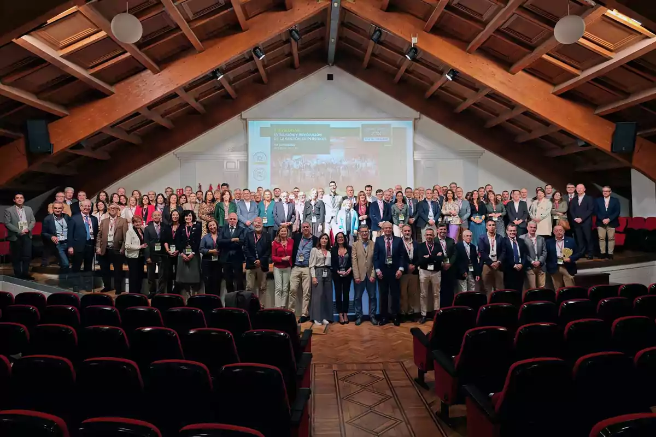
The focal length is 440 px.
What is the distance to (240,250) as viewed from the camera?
6.25m

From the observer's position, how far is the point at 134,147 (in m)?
10.5

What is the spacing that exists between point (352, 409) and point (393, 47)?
311 inches

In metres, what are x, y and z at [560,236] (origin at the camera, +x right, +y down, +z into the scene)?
(3.32, 0.26, 6.29)

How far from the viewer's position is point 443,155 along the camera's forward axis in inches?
434

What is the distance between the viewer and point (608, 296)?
167 inches

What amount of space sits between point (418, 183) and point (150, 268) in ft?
22.2

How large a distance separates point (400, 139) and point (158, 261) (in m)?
6.66

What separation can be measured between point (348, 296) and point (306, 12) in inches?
199

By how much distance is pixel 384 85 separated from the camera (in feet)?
35.9

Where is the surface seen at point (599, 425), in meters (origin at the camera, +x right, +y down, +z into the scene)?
(0.98, 0.75, 1.58)

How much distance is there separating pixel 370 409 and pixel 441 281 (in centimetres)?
317

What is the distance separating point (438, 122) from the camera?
11.0m

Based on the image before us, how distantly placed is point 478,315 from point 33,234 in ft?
21.7

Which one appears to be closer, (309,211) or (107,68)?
(107,68)

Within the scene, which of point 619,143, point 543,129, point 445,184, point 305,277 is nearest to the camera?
point 305,277

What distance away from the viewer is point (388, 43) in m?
9.20

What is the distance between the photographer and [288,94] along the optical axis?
10945mm

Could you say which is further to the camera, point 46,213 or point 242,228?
point 46,213

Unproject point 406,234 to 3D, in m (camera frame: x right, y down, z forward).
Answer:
(1.11, 0.22, 6.18)

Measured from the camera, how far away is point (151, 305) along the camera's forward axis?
4.30 m

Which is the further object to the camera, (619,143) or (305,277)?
(619,143)

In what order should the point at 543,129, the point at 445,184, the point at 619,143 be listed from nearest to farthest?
the point at 619,143
the point at 543,129
the point at 445,184
